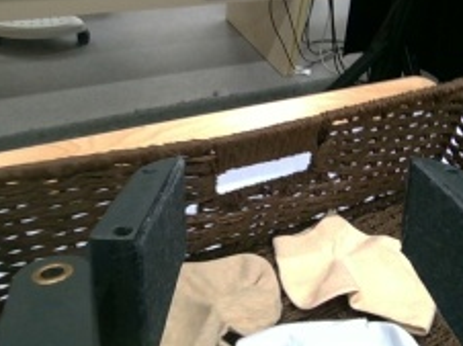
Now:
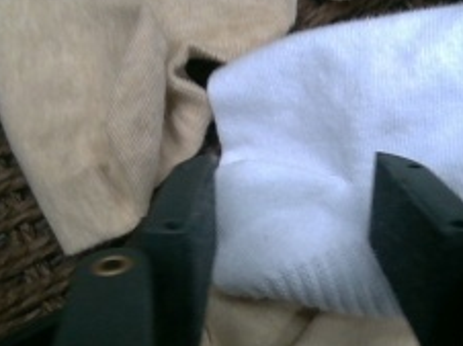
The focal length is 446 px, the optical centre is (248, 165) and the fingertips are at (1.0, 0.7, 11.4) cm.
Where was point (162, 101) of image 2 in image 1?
out of view
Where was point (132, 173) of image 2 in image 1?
out of view
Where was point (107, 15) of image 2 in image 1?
[193, 305]
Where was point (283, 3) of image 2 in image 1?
[274, 309]
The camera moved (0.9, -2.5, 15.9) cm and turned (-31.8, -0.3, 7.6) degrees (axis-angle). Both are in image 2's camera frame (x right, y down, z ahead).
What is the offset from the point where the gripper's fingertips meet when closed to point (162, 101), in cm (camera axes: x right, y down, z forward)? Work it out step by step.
In image 1: out of view, so can't triangulate
Depth by eye ≈ 12.2 cm
Right of the camera = (x - centre x) · depth / focal length = (162 - 248) · 12.2 / 446 = -2.4 cm
Down from the camera = (y - centre y) · depth / focal length = (101 - 165) · 12.2 / 446 = -1.8 cm
From the fingertips = (right, down, depth) - fingertips = (-2.4, -1.8, 12.2) - (1.0, 0.7, 11.4) = (-3.4, -2.5, 0.8) cm
Is that point where the fingertips would close? no
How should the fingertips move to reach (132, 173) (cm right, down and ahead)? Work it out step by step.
In image 1: out of view, so can't triangulate
Depth by eye ≈ 11.9 cm
Right of the camera = (x - centre x) · depth / focal length = (132 - 248) · 11.9 / 446 = -3.1 cm
Down from the camera = (y - centre y) · depth / focal length = (173 - 165) · 11.9 / 446 = 0.2 cm
From the fingertips = (right, down, depth) - fingertips = (-3.1, 0.2, 11.9) - (1.0, 0.7, 11.4) = (-4.1, -0.5, 0.5) cm
Is that point where the fingertips would close? maybe
